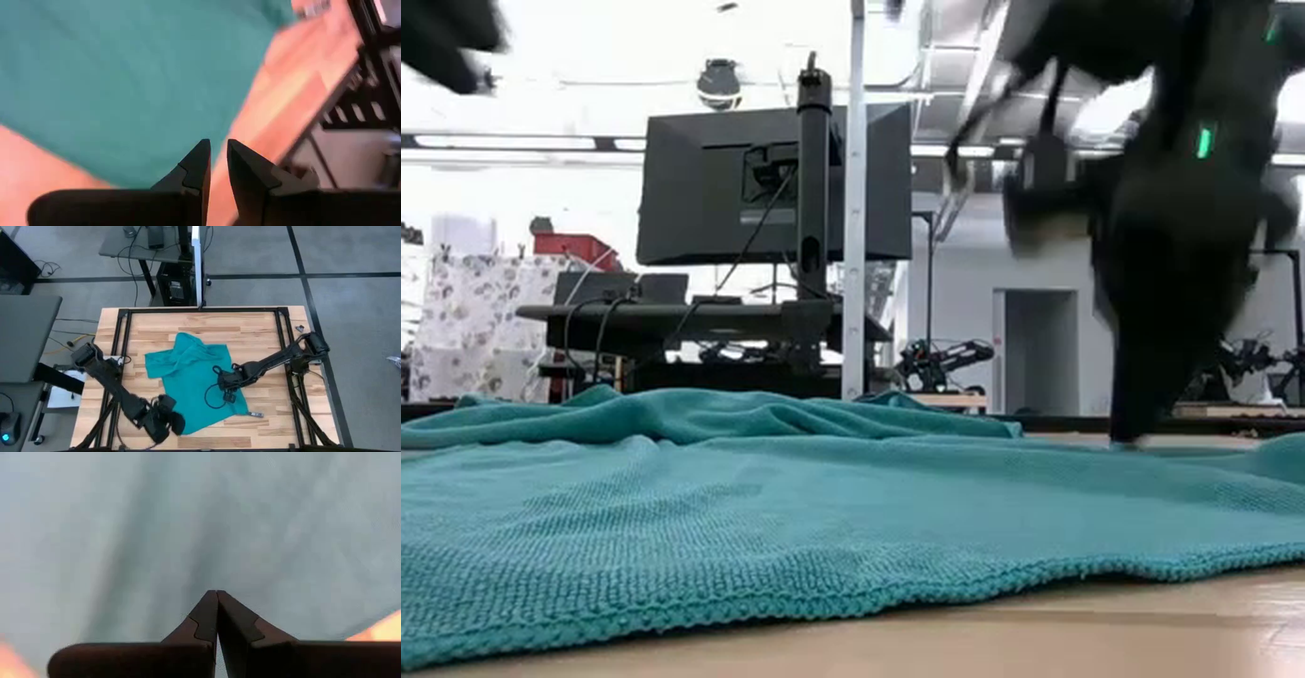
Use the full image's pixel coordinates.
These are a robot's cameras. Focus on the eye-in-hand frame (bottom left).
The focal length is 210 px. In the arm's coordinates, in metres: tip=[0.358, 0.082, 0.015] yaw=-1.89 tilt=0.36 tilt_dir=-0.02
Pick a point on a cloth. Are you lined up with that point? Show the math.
Cloth: pixel (217, 580)
Where the gripper would land: (220, 594)
Error right in the picture ~ -0.002 m
Error up in the picture ~ 0.009 m
Picture right, in the arm's axes = (cos(yaw), sin(yaw)) = (cos(-1.89), sin(-1.89)) = (-0.314, -0.949)
Picture up, in the arm's axes = (-sin(yaw), cos(yaw)) = (0.949, -0.314)
Move = error right * picture right + error up * picture up = -0.002 * (-0.314, -0.949) + 0.009 * (0.949, -0.314) = (0.009, -0.001) m
New position = tip + move = (0.358, 0.082) + (0.009, -0.001) = (0.367, 0.081) m
Distance to move = sqrt(0.009**2 + (-0.001)**2) = 0.009 m
Lined up (within 0.02 m)? 0.009 < 0.02, so yes
